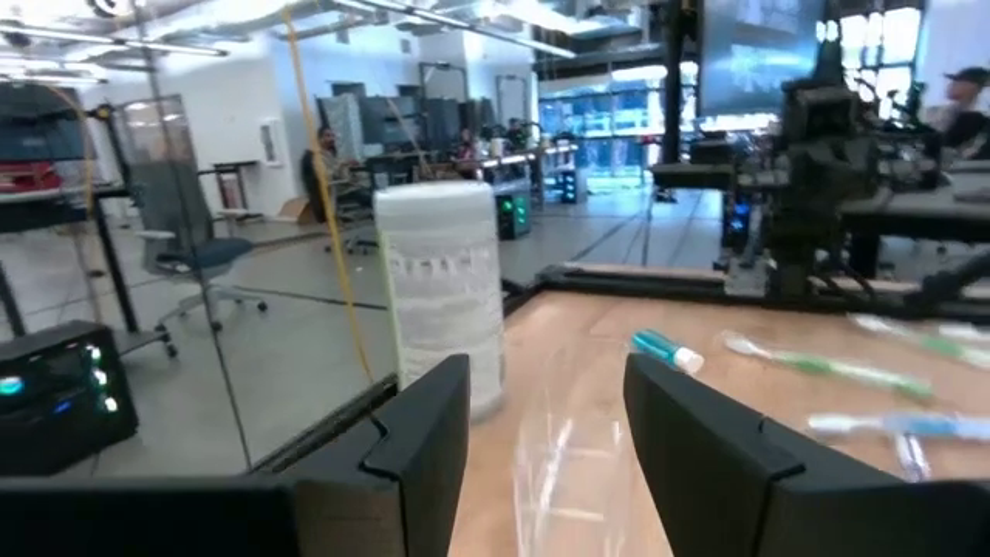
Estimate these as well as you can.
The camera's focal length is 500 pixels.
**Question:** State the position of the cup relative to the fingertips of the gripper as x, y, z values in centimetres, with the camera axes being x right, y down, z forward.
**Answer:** 3.9, 12.4, 28.8

